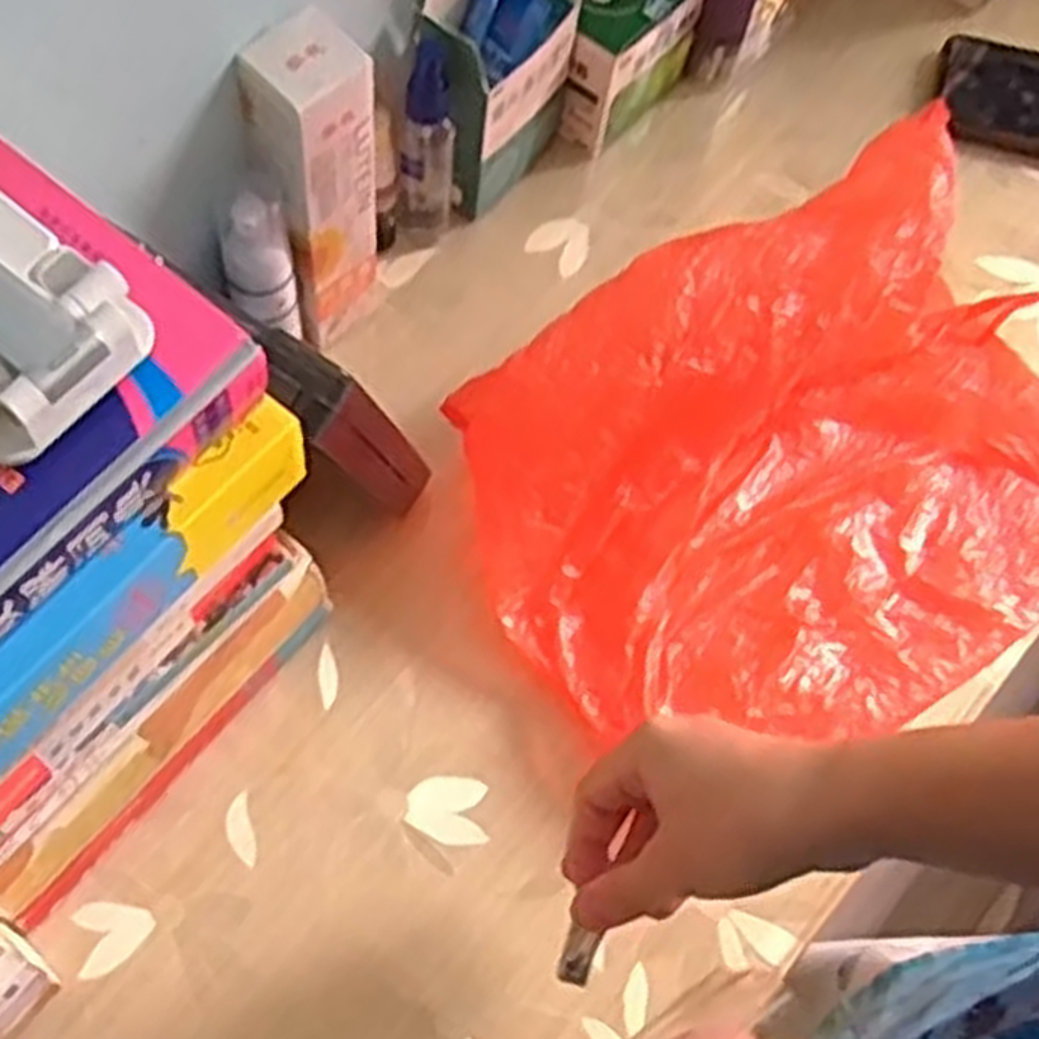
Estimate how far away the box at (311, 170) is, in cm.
59.8
